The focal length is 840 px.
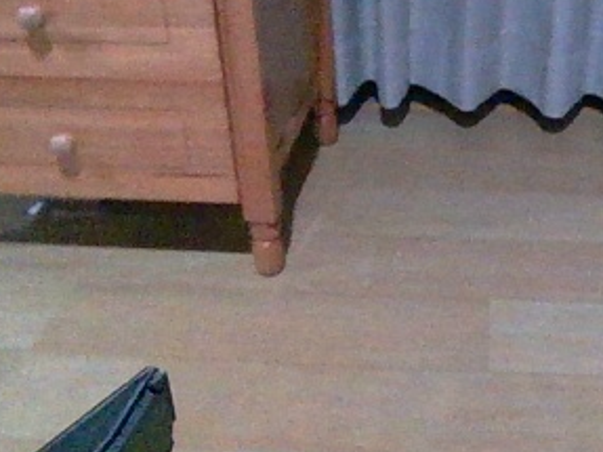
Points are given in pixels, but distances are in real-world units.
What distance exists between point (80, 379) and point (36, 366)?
0.190 feet

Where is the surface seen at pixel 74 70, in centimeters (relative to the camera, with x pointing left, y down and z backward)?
(23.3, -16.3, -92.0)

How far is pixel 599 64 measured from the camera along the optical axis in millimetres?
1222

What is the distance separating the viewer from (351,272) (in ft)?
3.479

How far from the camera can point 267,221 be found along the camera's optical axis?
3.174 ft

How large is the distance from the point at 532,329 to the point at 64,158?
1.813 ft

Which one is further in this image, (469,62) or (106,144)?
(469,62)

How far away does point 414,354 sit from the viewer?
35.79 inches

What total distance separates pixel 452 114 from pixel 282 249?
1.775 feet

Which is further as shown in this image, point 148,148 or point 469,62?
point 469,62

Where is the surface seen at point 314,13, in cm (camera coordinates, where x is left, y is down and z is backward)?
(-2.0, -29.1, -115.5)

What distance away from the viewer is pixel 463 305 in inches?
38.43

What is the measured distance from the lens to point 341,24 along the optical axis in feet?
4.209

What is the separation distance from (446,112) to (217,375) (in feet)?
2.379

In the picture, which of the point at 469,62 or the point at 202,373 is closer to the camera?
the point at 202,373

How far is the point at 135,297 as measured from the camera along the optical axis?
41.27 inches

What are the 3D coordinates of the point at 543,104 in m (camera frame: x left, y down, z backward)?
(-0.378, -0.192, -1.269)

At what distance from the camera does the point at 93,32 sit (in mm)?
899

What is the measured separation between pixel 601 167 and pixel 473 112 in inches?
10.39

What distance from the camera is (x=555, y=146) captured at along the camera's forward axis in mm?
1307

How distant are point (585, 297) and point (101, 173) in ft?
1.877
